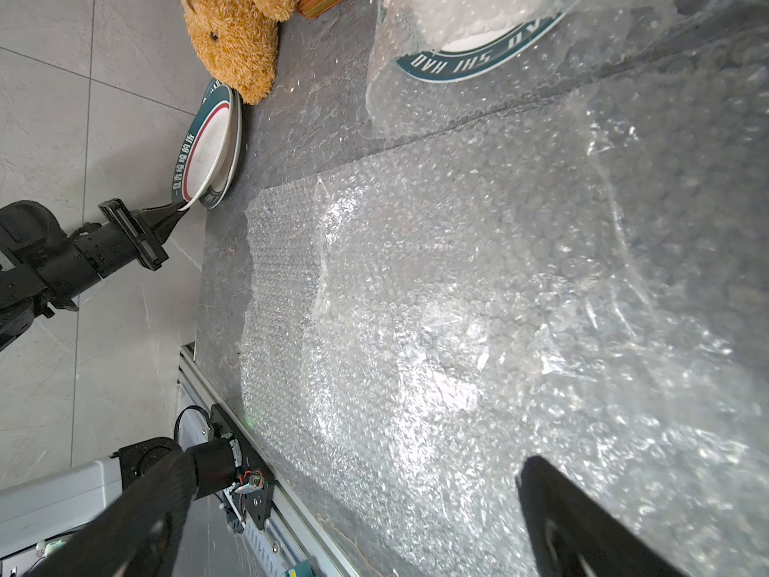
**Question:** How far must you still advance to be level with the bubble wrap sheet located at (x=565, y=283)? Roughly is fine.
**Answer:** 11 centimeters

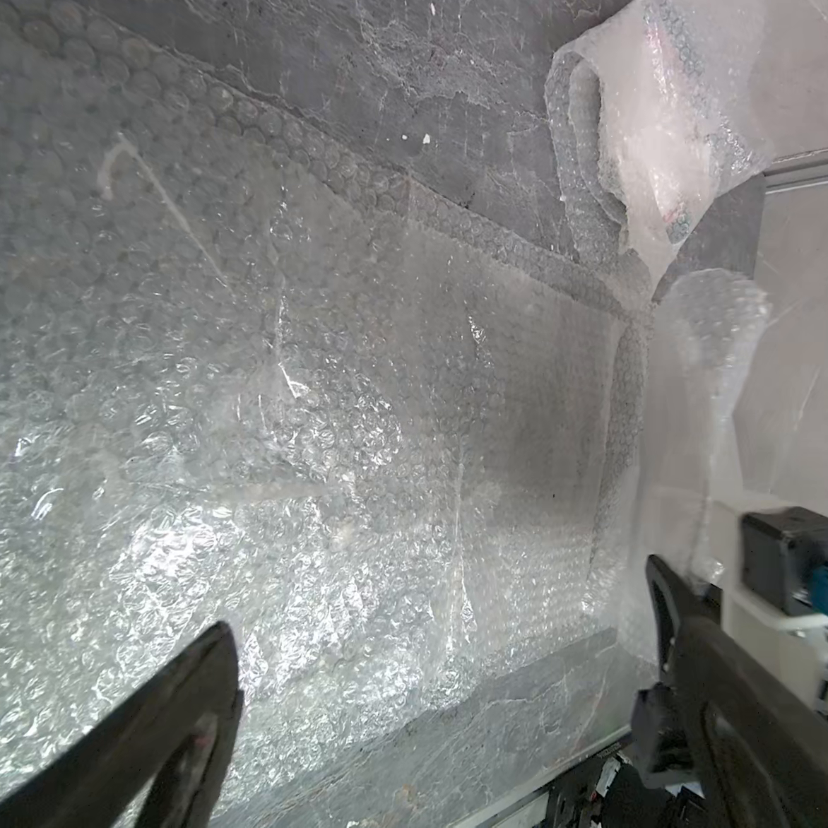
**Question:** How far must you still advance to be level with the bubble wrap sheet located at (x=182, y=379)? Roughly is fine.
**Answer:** 12 centimeters

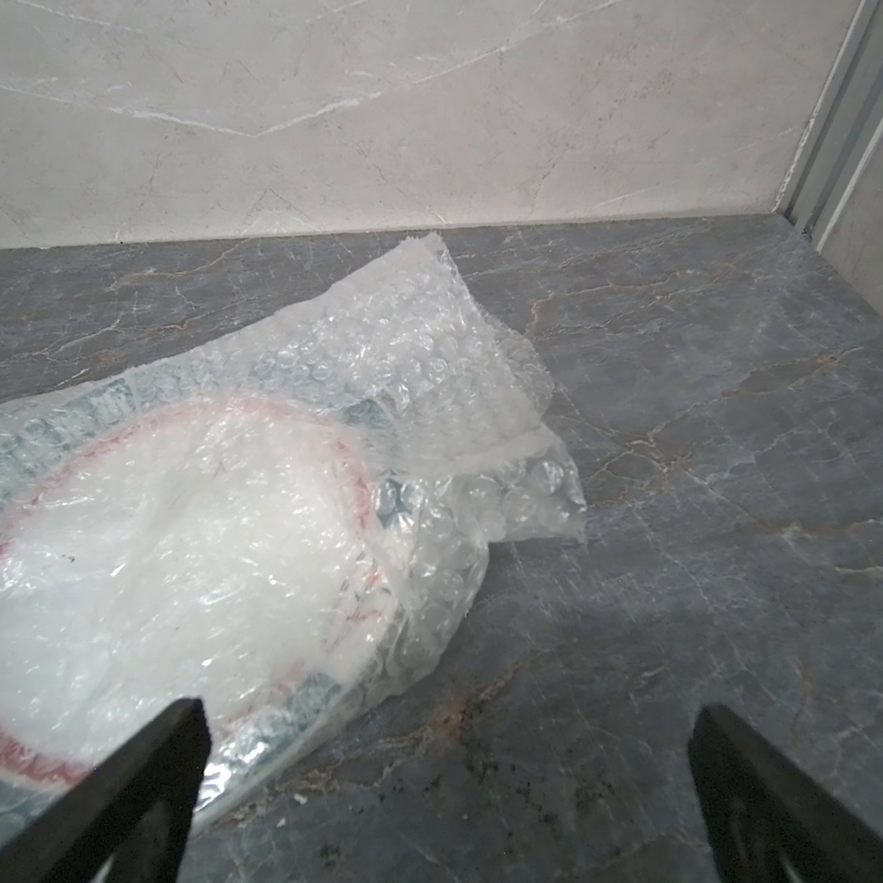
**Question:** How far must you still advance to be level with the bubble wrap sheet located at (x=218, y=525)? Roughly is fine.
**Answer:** 9 centimeters

